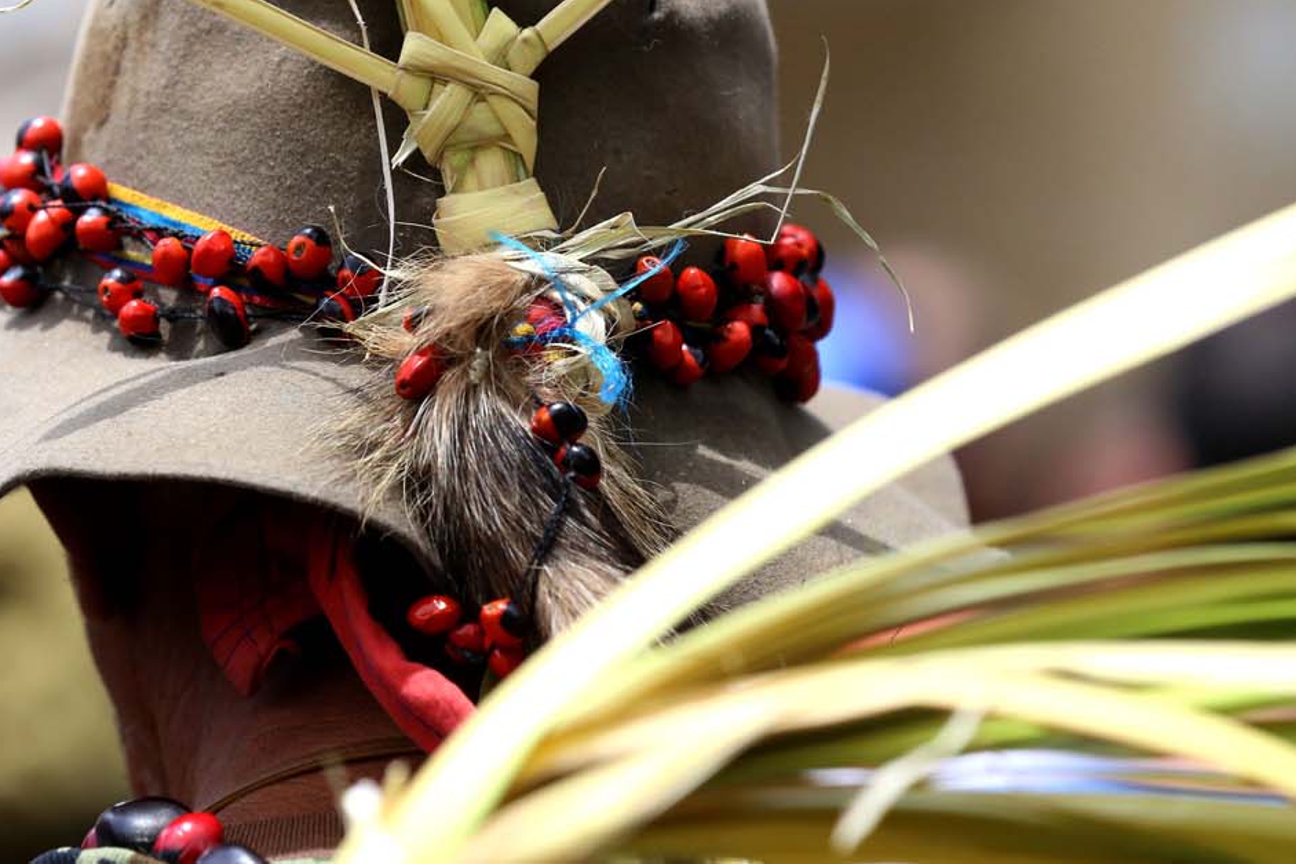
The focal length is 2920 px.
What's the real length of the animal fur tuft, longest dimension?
It measures roughly 9.5 centimetres.
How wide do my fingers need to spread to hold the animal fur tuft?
Just about 6.1 centimetres.
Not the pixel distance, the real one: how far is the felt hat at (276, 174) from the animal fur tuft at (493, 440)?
I get 10.7 centimetres.
